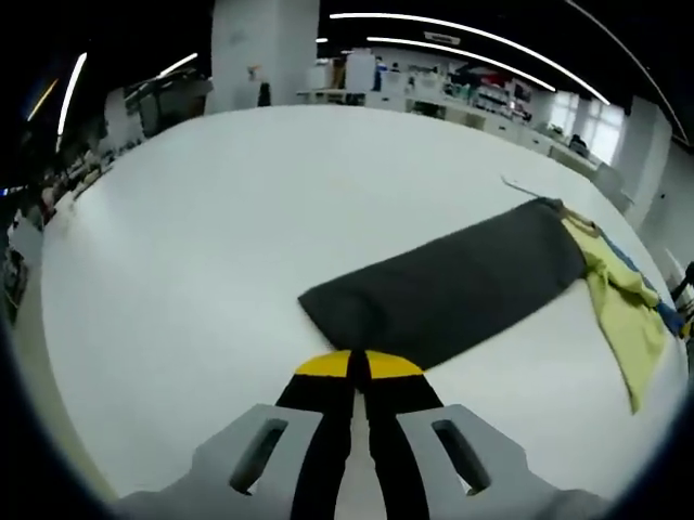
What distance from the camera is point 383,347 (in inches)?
5.25

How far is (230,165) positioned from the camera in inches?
13.66

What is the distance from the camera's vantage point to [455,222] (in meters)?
0.239

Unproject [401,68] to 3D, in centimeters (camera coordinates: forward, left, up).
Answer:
(479.1, -127.0, 518.2)

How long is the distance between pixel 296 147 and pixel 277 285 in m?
0.331

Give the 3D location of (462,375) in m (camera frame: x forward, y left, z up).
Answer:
(0.121, -0.068, -0.077)

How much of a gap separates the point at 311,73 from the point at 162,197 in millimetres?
2310

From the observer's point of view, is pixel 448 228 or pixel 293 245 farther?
pixel 448 228

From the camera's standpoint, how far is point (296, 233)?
213mm

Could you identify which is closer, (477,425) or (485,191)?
(477,425)

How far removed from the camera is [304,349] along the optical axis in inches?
5.24

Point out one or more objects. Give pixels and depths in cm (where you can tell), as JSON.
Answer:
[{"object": "crumpled yellow garment", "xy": [624, 309]}, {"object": "long dark grey folded cloth", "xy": [455, 287], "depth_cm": 16.6}, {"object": "white table", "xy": [217, 238], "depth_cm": 20.4}]

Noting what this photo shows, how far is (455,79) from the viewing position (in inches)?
167.58

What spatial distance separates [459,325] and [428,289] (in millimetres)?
36

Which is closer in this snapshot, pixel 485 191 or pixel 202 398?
pixel 202 398

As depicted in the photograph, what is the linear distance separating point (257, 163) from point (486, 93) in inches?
250.22

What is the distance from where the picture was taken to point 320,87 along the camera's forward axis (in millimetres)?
1870

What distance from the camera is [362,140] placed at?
0.447 meters
